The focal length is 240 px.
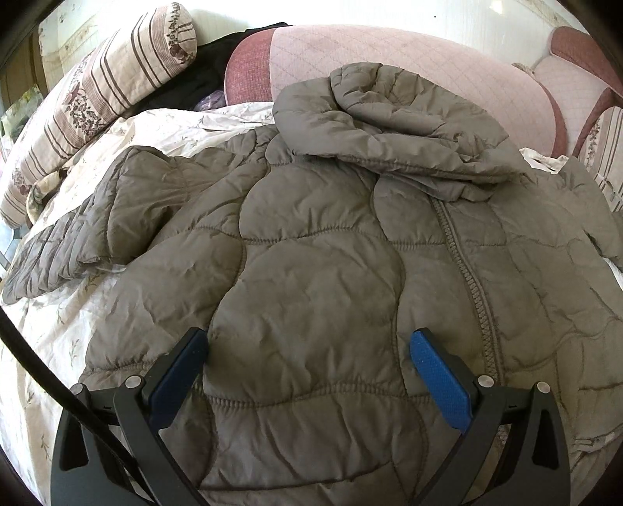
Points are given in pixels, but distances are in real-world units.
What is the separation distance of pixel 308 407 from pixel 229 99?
0.476 meters

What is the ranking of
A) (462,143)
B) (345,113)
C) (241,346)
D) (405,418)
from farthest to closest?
(345,113)
(462,143)
(241,346)
(405,418)

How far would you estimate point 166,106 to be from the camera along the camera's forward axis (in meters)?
0.357

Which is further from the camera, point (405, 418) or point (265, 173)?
point (265, 173)

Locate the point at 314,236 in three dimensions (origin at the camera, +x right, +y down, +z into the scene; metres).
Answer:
(0.003, -0.015, 0.152)

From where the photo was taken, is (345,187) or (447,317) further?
(345,187)

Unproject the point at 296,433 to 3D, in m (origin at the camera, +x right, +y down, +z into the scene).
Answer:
(-0.006, 0.073, 0.082)

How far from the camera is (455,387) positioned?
63 mm

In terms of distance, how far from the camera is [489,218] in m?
0.166

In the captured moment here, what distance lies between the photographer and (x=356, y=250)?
14.5 cm

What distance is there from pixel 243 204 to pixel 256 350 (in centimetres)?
11.2

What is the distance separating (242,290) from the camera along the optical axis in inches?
4.95

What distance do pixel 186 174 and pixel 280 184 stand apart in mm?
98

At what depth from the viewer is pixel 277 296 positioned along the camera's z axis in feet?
0.405

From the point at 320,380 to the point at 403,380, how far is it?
39 millimetres

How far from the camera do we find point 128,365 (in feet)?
0.309

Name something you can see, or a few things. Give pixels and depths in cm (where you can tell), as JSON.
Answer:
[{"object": "white floral sheet", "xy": [51, 335]}, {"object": "black cable", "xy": [39, 370]}, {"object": "striped floral cushion", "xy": [97, 90]}, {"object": "pink padded backrest", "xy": [389, 51]}, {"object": "grey-brown quilted jacket", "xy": [312, 253], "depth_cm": 14.2}]

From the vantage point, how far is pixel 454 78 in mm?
267
